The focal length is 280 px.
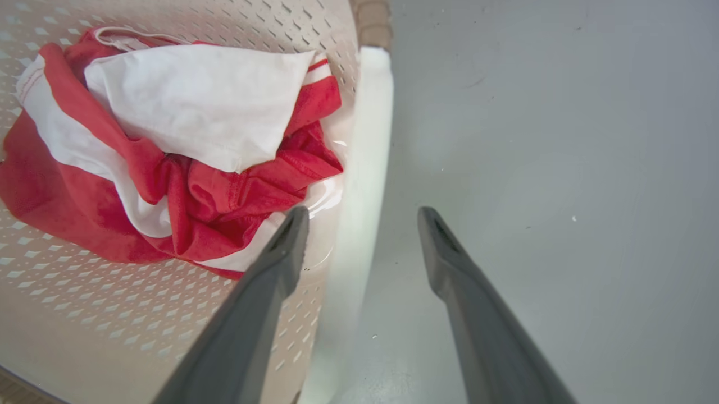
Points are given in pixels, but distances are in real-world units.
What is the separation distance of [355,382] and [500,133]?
0.870ft

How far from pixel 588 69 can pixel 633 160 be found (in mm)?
81

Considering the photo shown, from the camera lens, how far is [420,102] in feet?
0.774

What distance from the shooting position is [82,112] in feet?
0.603

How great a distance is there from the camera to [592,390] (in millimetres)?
233

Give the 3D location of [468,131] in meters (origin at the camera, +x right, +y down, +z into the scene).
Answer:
(0.093, -0.057, 0.231)

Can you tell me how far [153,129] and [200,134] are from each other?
0.105 feet

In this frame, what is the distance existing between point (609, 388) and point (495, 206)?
19.4cm

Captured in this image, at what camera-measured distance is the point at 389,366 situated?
26.1 centimetres

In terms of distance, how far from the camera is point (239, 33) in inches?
7.97

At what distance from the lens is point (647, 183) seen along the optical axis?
213mm

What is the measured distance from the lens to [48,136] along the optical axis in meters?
0.192

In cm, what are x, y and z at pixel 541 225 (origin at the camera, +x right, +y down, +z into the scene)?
(15.4, 2.2, 22.8)

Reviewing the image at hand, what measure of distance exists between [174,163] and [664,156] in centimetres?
38.4

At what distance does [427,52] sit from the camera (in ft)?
0.758

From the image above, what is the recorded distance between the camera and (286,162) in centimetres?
22.5

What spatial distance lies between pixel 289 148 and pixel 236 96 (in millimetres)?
54

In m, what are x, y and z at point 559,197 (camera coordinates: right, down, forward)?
(0.166, -0.001, 0.224)
